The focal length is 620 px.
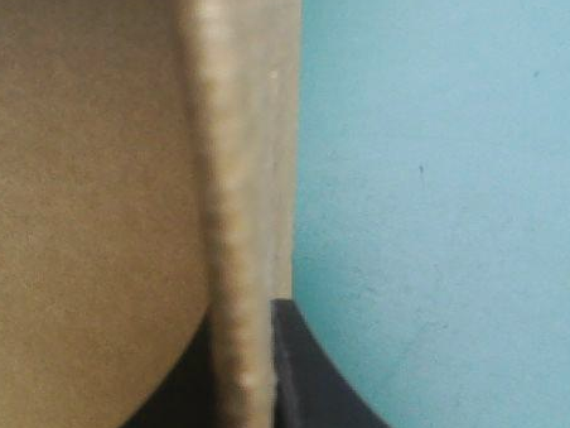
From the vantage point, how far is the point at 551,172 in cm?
36.3

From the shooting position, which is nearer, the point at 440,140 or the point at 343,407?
the point at 343,407

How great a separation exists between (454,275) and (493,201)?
0.049m

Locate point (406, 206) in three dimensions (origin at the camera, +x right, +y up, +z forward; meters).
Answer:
(0.070, 0.005, 0.365)

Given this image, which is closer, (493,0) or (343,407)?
(343,407)

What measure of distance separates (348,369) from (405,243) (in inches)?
3.02

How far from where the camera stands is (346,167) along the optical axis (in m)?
0.375

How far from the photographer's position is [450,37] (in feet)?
1.280

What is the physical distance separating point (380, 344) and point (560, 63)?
197 millimetres

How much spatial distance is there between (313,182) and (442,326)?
0.352 ft

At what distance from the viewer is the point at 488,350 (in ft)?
1.119

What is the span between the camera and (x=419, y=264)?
356mm

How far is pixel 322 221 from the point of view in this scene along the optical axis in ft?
1.206

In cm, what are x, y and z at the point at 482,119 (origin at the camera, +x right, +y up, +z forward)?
(11.6, 5.6, 37.5)

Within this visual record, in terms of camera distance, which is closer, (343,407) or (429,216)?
(343,407)

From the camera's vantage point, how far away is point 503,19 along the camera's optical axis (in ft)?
1.278

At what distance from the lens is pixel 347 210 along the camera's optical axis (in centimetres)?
36.8

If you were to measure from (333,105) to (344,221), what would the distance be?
75 millimetres

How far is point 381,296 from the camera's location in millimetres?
354

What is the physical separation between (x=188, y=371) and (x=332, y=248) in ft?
0.902

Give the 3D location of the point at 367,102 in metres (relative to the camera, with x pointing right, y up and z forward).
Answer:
(0.051, 0.068, 0.384)
